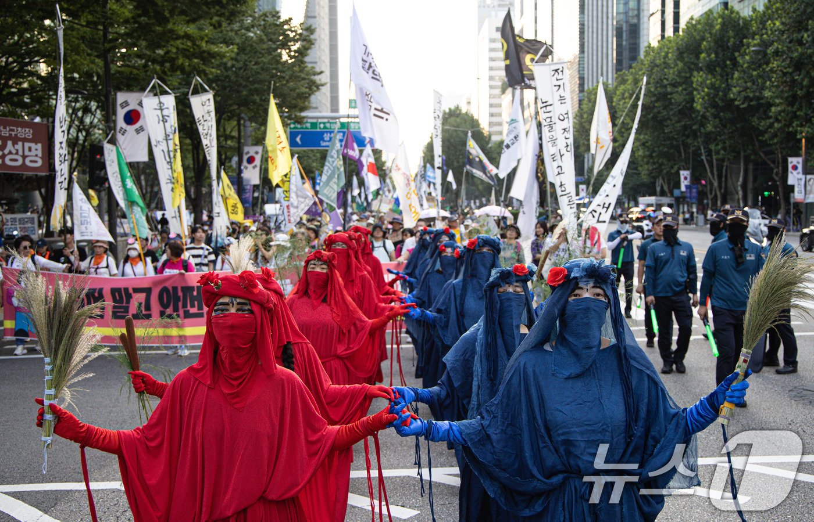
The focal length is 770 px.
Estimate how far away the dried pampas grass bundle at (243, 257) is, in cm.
682.8
